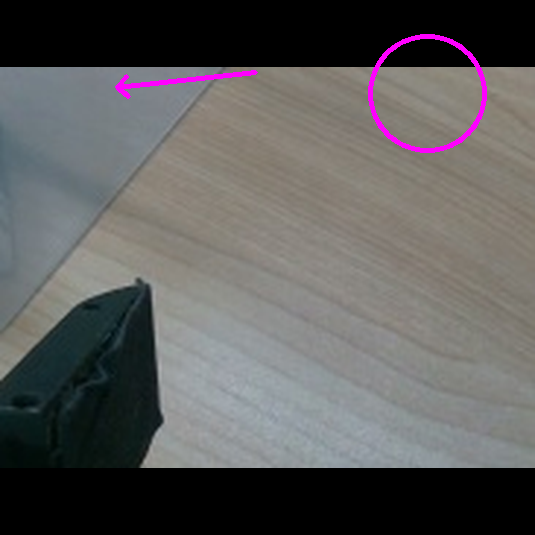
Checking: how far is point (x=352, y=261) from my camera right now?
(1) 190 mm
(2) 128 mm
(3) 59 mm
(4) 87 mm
(1)
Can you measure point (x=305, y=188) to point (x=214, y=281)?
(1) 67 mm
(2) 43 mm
(2)
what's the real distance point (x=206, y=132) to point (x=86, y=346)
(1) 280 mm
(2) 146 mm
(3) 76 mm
(2)
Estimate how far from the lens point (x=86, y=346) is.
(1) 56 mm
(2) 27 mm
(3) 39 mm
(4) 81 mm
(4)
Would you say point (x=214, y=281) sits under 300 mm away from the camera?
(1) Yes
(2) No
(1)
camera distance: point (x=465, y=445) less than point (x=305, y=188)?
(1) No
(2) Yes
(2)
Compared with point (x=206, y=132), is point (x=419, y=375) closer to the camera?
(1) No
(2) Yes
(2)
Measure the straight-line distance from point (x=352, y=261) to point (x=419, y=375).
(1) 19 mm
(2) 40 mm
(2)
